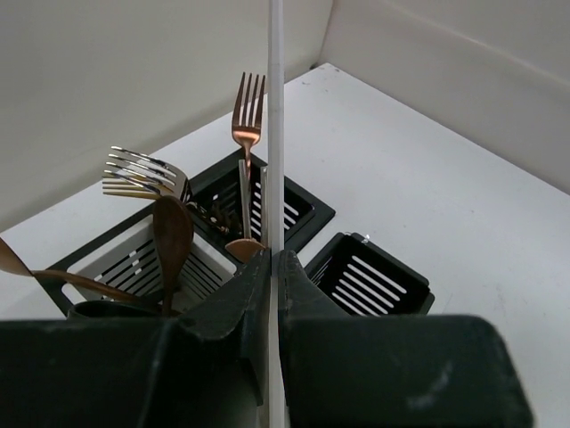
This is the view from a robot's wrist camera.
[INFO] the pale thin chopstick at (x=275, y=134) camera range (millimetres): 140
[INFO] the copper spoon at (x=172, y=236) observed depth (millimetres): 239
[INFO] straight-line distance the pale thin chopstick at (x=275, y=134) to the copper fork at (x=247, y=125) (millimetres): 172
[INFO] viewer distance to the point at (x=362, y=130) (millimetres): 594
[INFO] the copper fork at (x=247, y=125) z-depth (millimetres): 303
